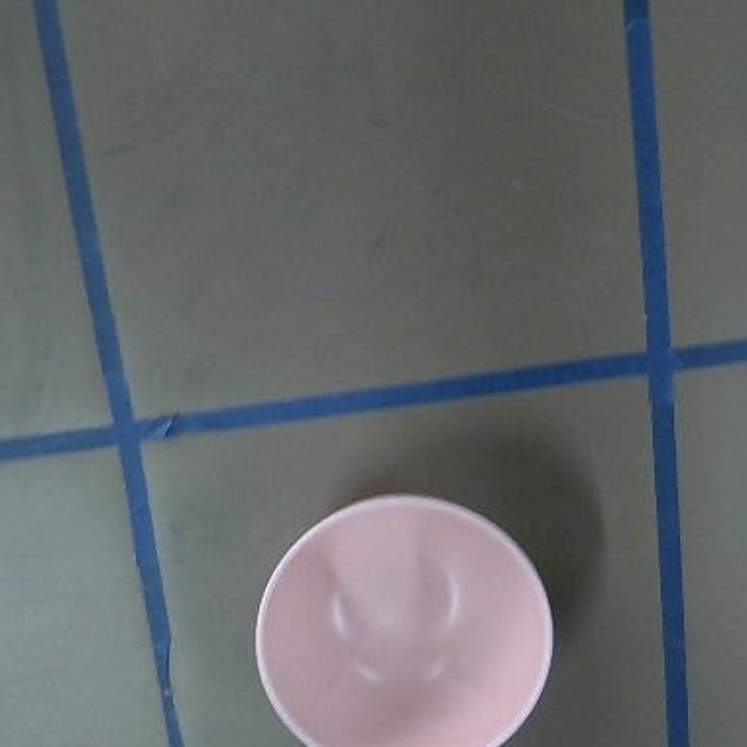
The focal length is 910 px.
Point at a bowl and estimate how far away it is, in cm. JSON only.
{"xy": [403, 614], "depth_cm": 41.2}
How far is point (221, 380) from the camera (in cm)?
39.6
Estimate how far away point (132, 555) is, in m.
0.418
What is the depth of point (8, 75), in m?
0.372
